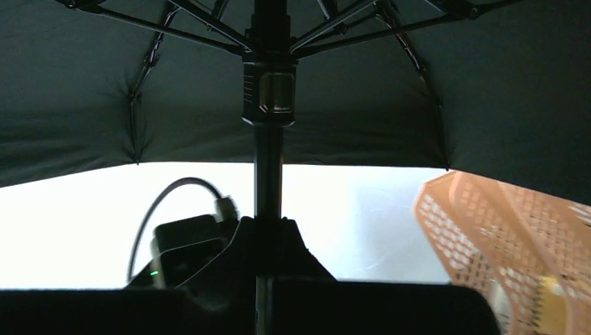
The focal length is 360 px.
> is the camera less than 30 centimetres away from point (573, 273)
nope
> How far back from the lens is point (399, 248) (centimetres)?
89 centimetres
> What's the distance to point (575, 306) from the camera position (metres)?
0.54 metres
